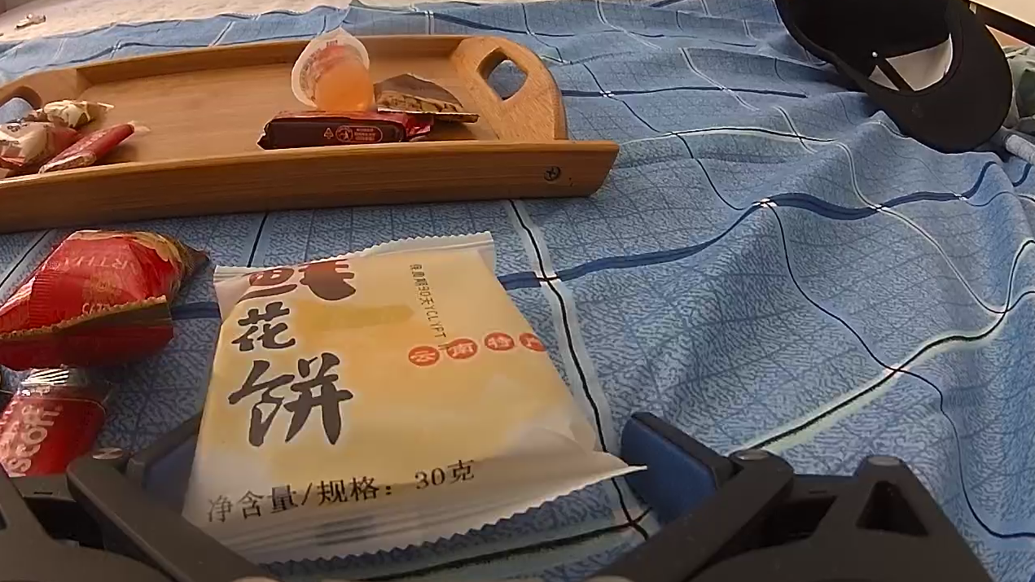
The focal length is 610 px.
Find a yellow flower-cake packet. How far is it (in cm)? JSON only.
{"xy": [377, 389], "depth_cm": 12.1}
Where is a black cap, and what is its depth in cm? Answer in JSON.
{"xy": [906, 55], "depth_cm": 49.6}
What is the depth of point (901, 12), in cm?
45.1
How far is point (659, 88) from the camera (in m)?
0.415
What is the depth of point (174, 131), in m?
0.327
